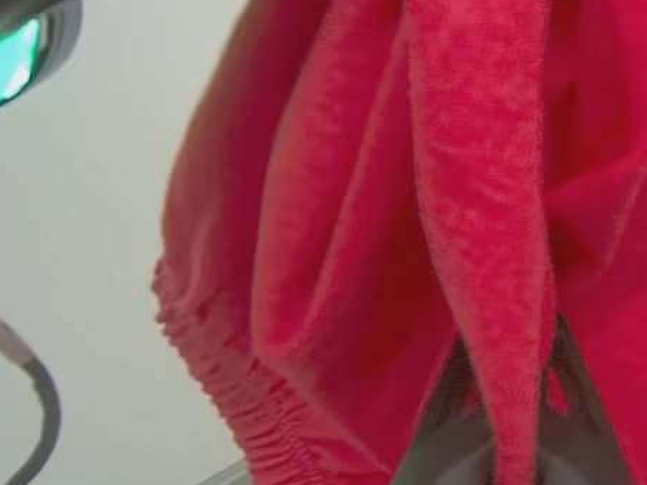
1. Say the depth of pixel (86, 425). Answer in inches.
28
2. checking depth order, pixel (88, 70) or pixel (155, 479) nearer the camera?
pixel (88, 70)
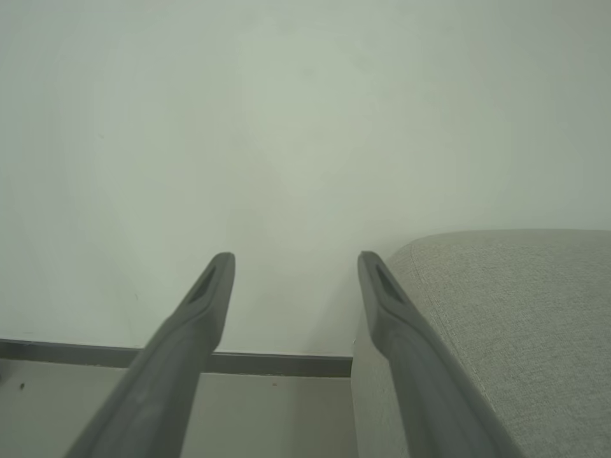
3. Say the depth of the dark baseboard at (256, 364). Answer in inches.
22
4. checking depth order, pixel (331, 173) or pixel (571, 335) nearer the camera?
pixel (571, 335)
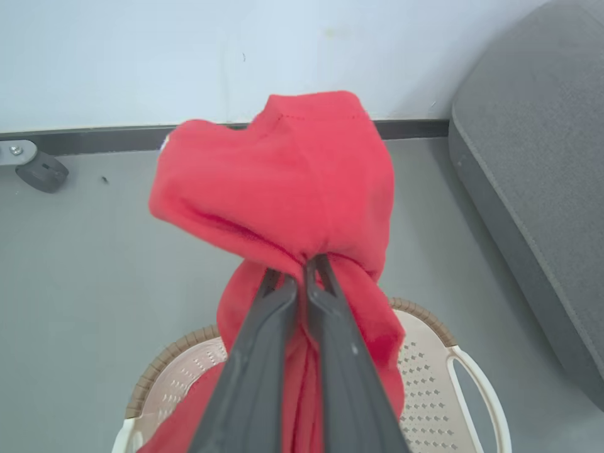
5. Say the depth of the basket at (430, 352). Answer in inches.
13
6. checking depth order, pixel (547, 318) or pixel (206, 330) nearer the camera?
pixel (206, 330)
